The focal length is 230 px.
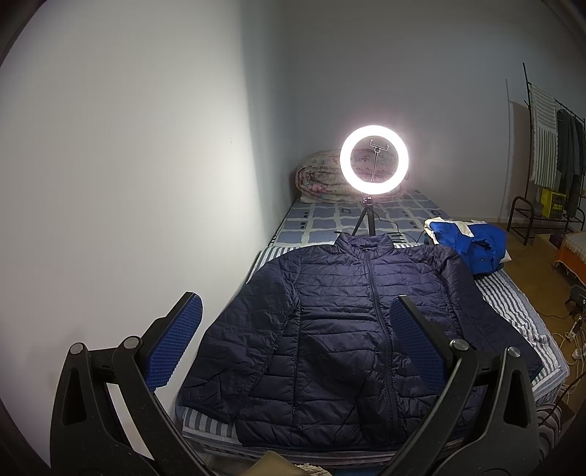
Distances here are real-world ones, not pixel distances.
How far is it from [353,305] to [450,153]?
187.9cm

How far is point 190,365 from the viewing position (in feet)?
1.332

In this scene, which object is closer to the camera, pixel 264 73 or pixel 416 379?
pixel 416 379

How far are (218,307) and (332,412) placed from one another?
0.397 meters

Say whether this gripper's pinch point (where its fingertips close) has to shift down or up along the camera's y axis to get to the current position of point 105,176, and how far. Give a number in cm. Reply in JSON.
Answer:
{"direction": "up", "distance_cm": 11.4}

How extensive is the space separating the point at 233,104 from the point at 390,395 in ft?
2.760

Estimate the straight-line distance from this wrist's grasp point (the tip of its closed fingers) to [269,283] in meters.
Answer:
0.523

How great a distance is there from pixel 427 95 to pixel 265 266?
1.933 metres

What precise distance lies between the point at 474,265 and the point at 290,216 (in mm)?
966

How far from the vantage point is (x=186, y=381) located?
13.99 inches

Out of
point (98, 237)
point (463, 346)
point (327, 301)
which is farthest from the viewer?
point (327, 301)

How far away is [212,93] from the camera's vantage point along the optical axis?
1.588 feet

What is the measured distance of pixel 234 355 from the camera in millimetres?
415

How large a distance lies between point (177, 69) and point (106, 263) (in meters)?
0.396

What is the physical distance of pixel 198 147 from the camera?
0.465m

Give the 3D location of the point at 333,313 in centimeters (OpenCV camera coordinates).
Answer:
(9.6, 19.7, 52.4)

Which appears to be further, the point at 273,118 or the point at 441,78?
the point at 441,78

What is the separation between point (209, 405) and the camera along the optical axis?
1.011ft

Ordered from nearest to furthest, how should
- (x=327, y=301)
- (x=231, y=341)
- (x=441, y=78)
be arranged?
(x=231, y=341)
(x=327, y=301)
(x=441, y=78)

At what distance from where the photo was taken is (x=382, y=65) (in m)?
1.421

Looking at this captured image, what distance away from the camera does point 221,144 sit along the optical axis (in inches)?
22.39

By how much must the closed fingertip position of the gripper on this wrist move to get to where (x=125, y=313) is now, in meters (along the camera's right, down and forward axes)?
(-0.264, 0.093, 0.136)

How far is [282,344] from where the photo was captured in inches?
17.81

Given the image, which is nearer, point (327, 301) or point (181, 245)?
point (181, 245)

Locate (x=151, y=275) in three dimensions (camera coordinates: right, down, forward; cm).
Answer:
(-25.0, 7.6, 33.8)

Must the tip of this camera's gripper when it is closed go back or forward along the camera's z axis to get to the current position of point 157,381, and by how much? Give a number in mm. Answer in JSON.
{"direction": "back", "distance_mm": 72}

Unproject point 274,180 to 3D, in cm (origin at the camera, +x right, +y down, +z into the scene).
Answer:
(-9.6, -25.2, 108.7)
